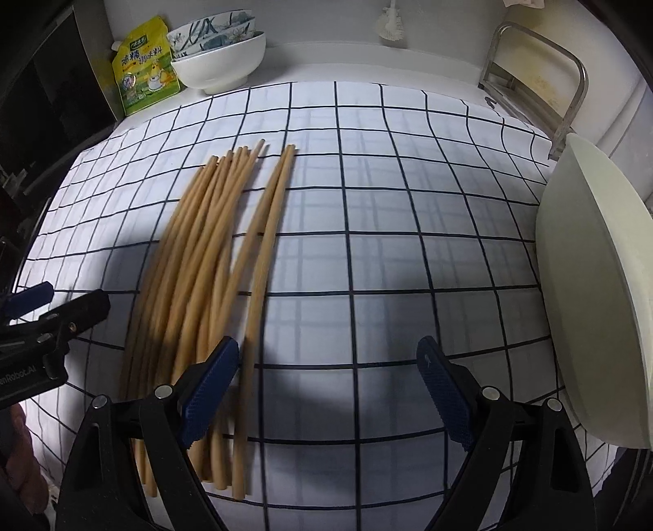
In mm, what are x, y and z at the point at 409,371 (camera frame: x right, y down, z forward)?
(42, 48, 118)

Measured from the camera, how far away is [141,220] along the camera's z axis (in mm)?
160

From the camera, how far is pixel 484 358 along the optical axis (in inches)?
4.69

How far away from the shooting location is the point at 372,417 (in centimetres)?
10.9

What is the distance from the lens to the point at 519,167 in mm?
191

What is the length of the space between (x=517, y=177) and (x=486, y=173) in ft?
0.153

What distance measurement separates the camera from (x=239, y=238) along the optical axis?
151 mm

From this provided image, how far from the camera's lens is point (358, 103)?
0.686ft

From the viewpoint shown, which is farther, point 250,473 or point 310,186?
point 310,186

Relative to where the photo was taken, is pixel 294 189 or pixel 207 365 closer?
pixel 207 365

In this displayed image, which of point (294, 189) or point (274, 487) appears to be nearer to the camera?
point (274, 487)

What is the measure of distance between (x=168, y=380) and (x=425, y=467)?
0.145 metres

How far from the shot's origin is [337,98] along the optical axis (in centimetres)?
20.9

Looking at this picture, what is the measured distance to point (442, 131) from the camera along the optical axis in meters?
0.205

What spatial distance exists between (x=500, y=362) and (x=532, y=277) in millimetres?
73

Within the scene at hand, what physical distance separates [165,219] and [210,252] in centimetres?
6.2

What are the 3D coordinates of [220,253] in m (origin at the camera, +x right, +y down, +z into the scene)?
(-0.066, -0.016, 0.143)
